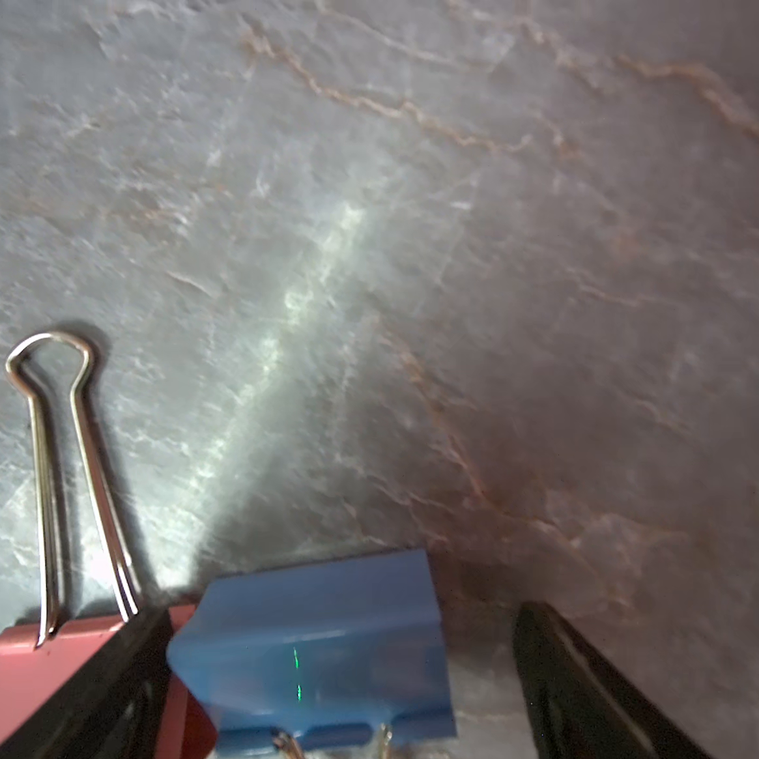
<question>Across and up/down, how far is the pink clip @ (38, 678) from where the TCP is pointing, in centimeters? Return JSON. Use signs: + is right and down.</question>
<answer>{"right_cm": -7.0, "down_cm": 1.4}</answer>
<question>Quick one: depth of the pink clip @ (38, 678), in centimeters? Return JSON.</question>
<answer>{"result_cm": 10.1}</answer>
<question>Give me the side offset to the blue clip @ (316, 648), measured from the fingertips. (Unit: centimeters) Return JSON. Positive means right.</question>
<answer>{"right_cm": -0.4}</answer>
